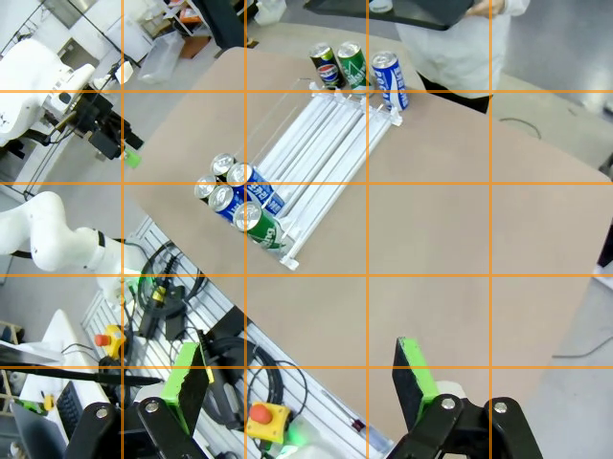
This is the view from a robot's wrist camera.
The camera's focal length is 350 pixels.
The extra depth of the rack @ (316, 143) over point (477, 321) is 0.238 meters.
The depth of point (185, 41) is 2.951 meters.
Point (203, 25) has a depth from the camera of 2.974 meters.
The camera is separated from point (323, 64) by 0.698 meters.
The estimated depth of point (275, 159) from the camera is 0.760 meters.
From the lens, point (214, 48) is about 2.765 meters away.
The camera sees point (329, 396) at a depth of 0.677 meters.
